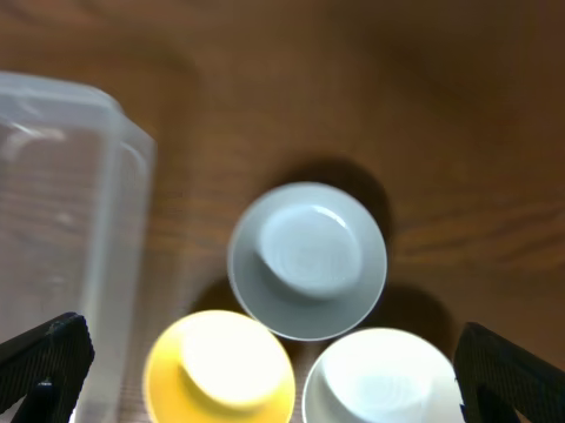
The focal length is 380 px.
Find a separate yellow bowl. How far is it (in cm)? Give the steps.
Location: (219, 375)
Endpoints: (146, 366), (291, 366)
Apparent size = 291 - 146 = 145 px
True size ≈ 11.8 cm
Distance from the camera = focal length * true size / apparent size = 380 * 11.8 / 145 = 30.9 cm
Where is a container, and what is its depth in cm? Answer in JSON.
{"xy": [24, 154], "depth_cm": 37.1}
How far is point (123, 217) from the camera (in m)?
0.36
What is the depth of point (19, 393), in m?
0.07
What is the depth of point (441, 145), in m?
0.33
